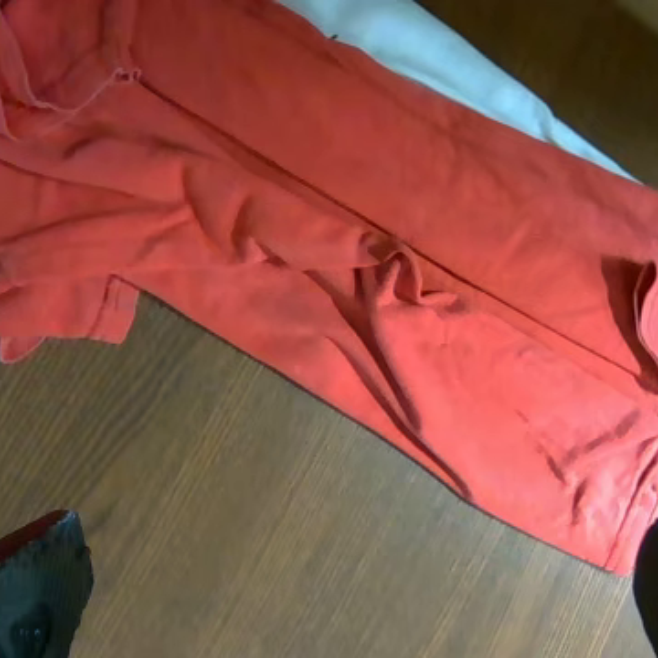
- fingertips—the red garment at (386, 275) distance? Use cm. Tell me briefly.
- From the end effector fingertips to the red garment at (386, 275) it is 22.2 centimeters.
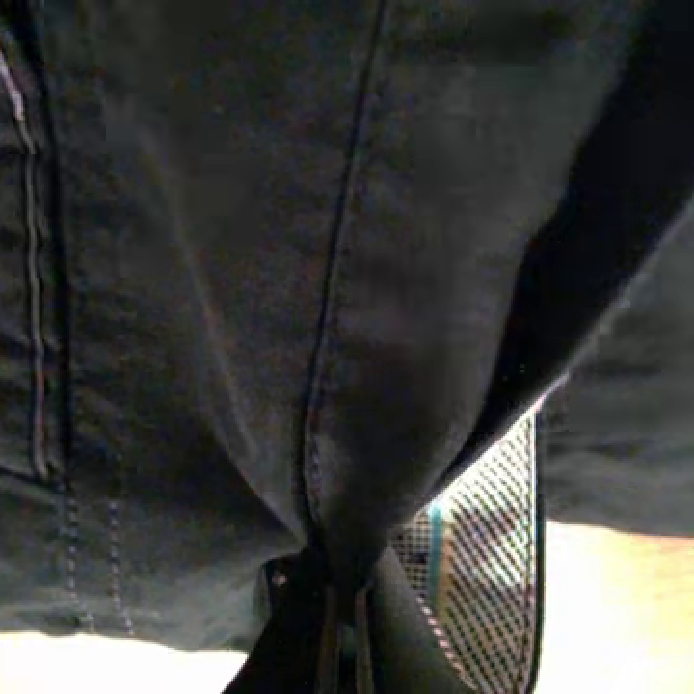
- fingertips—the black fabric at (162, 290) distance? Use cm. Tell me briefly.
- From the end effector fingertips to the black fabric at (162, 290) it is 7.9 centimeters.
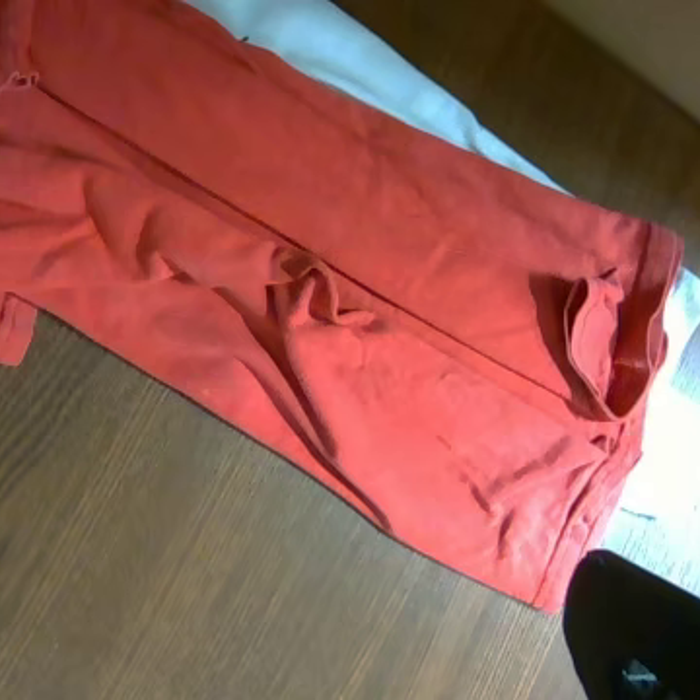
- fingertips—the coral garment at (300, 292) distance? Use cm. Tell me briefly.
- From the end effector fingertips to the coral garment at (300, 292) it is 22.2 centimeters.
